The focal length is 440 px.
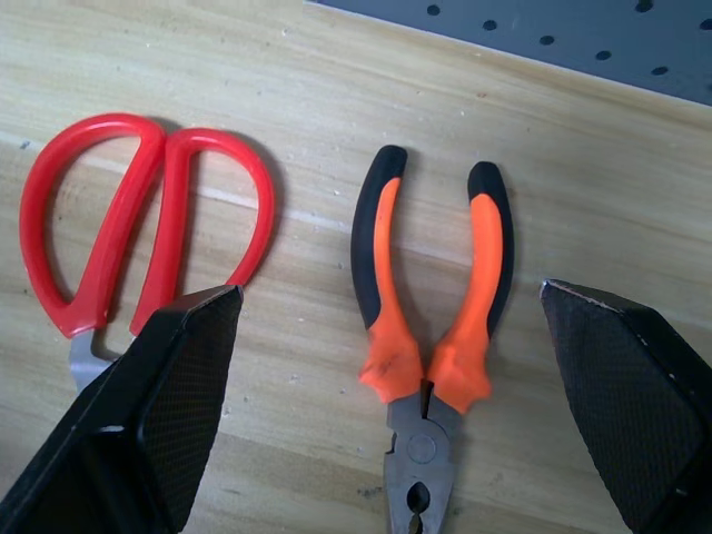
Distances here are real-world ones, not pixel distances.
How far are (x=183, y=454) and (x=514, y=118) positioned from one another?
17.8cm

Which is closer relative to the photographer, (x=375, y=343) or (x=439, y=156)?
(x=375, y=343)

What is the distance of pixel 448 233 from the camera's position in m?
0.171

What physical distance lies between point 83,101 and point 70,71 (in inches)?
0.64

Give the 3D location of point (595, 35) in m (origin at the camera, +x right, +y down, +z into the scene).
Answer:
(0.100, -0.094, 0.177)

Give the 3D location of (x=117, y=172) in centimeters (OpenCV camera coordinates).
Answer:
(-9.2, -3.7, 17.2)

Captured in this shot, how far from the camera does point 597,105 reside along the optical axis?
7.46 inches

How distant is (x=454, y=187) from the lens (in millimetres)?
176

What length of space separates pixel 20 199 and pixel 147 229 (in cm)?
5.2

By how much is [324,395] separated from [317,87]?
12.7 cm

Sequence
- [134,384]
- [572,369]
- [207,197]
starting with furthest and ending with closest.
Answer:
1. [207,197]
2. [572,369]
3. [134,384]

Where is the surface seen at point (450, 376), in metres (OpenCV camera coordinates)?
(0.032, 0.035, 0.140)

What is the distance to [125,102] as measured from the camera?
0.181m

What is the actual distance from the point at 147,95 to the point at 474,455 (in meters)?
0.191

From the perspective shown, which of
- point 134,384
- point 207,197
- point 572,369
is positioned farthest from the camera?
point 207,197

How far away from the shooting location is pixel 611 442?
7.4 centimetres

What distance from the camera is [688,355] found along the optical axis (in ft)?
0.214

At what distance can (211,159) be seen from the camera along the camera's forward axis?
17.3 centimetres

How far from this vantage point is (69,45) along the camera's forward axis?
18.7 centimetres

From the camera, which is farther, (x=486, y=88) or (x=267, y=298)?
(x=486, y=88)

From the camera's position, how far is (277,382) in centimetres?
15.8

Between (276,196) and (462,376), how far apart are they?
9.5 cm

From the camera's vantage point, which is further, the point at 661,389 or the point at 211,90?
the point at 211,90
